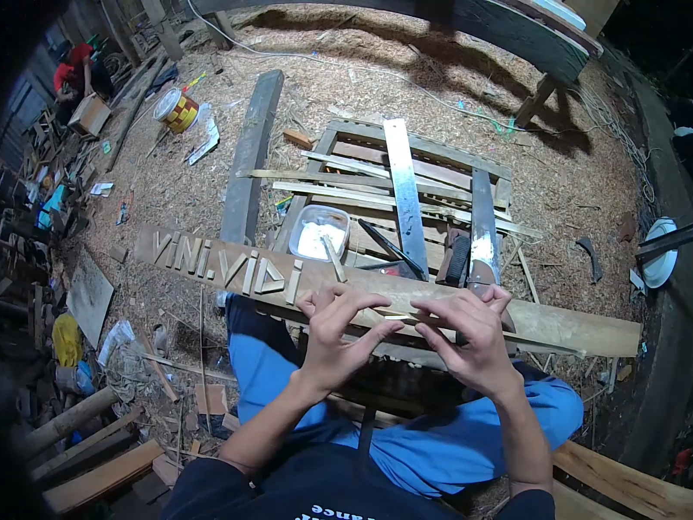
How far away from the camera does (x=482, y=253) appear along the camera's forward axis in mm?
390

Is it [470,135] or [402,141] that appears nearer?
[402,141]

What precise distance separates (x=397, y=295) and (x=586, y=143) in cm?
148.9

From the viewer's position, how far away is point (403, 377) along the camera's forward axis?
759 mm

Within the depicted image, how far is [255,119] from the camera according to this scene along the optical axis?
3.058ft

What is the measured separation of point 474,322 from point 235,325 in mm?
496

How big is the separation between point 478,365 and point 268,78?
4.227 ft

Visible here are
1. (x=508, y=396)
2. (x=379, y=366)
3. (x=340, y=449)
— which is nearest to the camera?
(x=508, y=396)

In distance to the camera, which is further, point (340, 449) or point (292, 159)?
point (292, 159)

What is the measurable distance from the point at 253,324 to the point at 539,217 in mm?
1021

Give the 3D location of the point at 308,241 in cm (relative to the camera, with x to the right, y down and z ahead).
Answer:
(-7.0, -3.3, 48.1)

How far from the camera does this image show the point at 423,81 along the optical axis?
0.958 metres

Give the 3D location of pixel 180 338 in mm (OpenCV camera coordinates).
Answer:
(-627, 279, 824)

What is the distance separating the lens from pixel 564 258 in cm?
78.5

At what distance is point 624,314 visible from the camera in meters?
0.720

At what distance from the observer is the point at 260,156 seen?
0.909 metres

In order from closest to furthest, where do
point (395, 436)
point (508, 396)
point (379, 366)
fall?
point (508, 396) → point (395, 436) → point (379, 366)

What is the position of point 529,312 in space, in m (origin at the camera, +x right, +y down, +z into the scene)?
(0.301, 0.087, 0.363)

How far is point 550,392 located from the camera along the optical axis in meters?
0.289

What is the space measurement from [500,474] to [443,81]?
136.1cm

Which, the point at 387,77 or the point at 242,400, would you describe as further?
the point at 387,77

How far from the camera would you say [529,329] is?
35.6 cm

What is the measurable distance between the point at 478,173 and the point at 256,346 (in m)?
0.554
